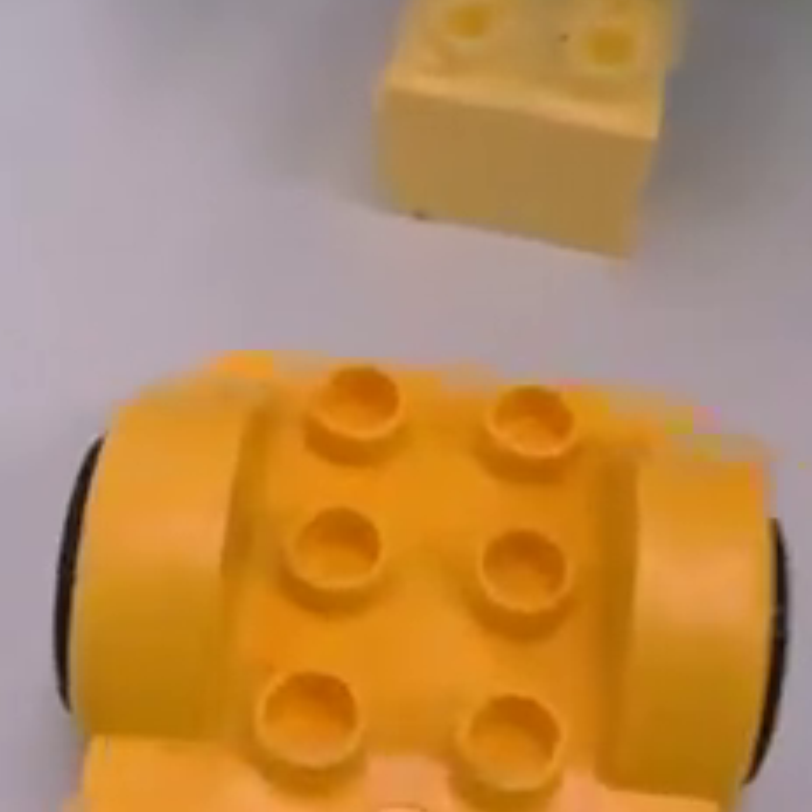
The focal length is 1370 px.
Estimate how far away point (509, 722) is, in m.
0.11
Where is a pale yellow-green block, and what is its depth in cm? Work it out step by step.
Position in the image: (523, 85)
Edges: (398, 47), (662, 100)
Span in pixels = sqrt((662 - 398)^2 + (100 - 47)^2) = 269 px
True span ≈ 3.1 cm
Depth = focal length * true span / span in pixels = 1370 * 3.1 / 269 = 15.8 cm
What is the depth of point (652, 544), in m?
0.11
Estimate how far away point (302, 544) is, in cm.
11.7
